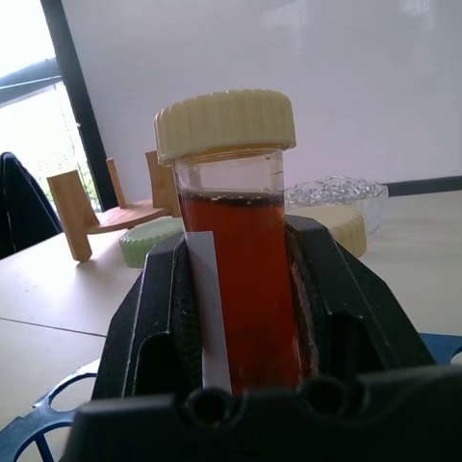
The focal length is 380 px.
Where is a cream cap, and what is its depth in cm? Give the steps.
Position in the image: (226, 121)
Endpoints: (155, 132), (293, 115)
Size in the image = sqrt((293 - 155)^2 + (132 - 115)^2) = 139 px
Actual size ≈ 3.1 cm
Distance from the camera = focal length * actual size / size in the image = 380 * 3.1 / 139 = 8.5 cm
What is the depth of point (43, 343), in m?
0.364
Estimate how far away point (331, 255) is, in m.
0.076
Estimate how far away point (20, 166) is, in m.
0.988
